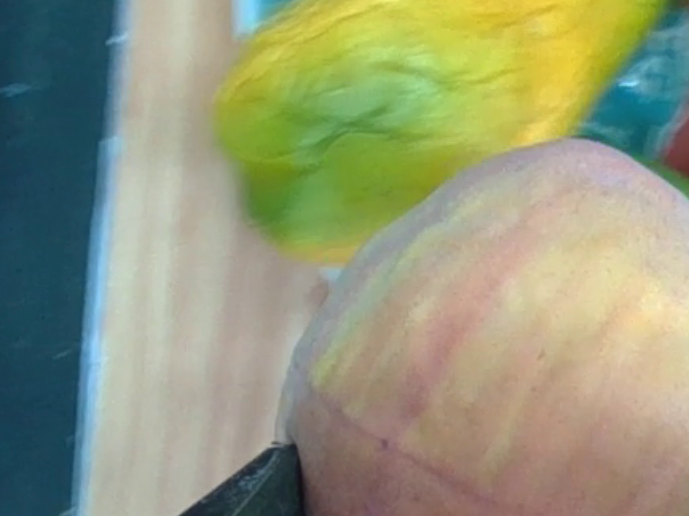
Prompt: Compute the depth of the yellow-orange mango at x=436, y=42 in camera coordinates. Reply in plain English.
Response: It's 7.6 in away.

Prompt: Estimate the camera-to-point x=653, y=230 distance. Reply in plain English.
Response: It's roughly 5.3 in from the lens.

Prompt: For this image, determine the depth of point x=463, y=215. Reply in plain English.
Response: Somewhere near 5.4 in.

